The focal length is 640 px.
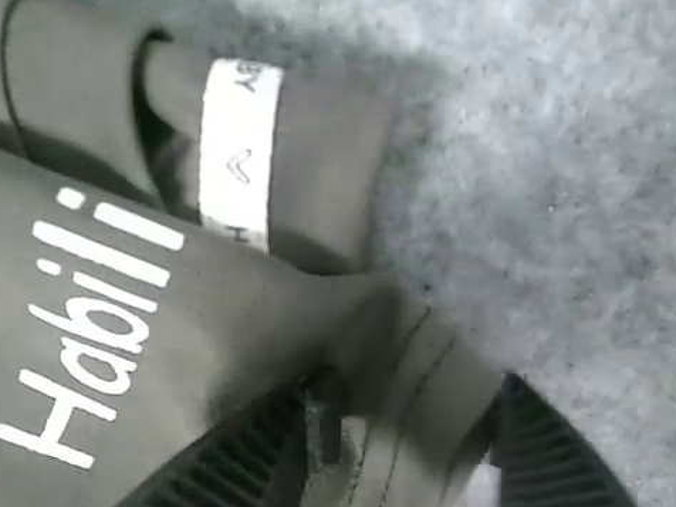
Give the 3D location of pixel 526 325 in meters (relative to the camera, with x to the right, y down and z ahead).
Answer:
(0.038, 0.015, 0.127)

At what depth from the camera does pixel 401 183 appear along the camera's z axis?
118 millimetres

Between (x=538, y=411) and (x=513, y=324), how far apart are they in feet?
0.067

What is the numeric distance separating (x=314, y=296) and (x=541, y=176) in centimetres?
4.7

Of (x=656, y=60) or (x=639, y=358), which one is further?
(x=639, y=358)

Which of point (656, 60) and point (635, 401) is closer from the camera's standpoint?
point (656, 60)

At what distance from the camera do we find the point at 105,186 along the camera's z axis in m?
0.114

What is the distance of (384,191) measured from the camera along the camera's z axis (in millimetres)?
119

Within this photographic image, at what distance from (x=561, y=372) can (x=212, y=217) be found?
0.077 metres

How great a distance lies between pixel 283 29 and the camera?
11.0 centimetres

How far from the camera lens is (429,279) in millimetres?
124

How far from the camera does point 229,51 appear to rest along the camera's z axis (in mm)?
112

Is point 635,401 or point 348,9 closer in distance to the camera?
point 348,9

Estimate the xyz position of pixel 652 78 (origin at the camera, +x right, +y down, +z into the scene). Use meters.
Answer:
(0.054, -0.030, 0.108)

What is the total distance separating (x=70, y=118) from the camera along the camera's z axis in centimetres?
10.9

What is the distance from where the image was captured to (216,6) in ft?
0.360

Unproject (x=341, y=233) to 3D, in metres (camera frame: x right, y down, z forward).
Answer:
(0.001, -0.003, 0.111)

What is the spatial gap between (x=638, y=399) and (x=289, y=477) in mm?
76

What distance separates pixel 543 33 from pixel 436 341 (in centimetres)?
5.6

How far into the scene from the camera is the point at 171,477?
0.095 m

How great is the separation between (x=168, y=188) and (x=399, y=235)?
0.043 meters
